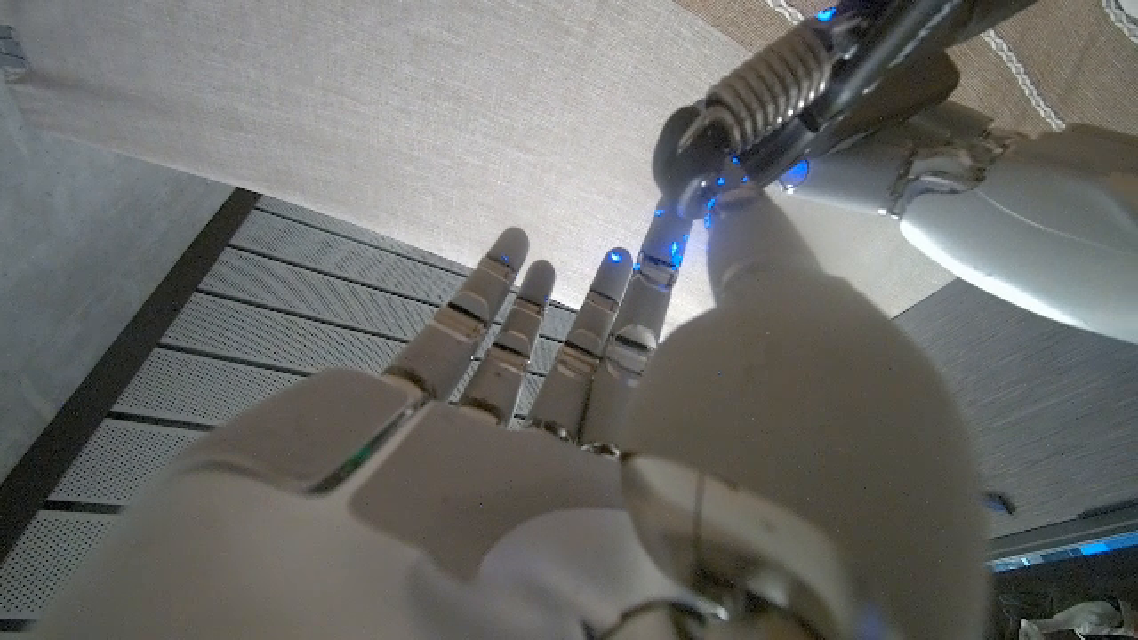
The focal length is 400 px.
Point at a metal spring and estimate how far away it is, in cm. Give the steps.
Pixel: (776, 82)
Opposite edges: (721, 123), (825, 49)
Span in the image = √((825 - 721)² + (123 - 49)²) = 128 px
Physical span ≈ 3.6 cm
Distance from the camera = focal length × physical span / span in the image = 400 × 3.6 / 128 = 11.2 cm
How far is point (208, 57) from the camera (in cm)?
52.2
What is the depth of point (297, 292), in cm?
130.1
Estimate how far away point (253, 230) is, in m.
1.33
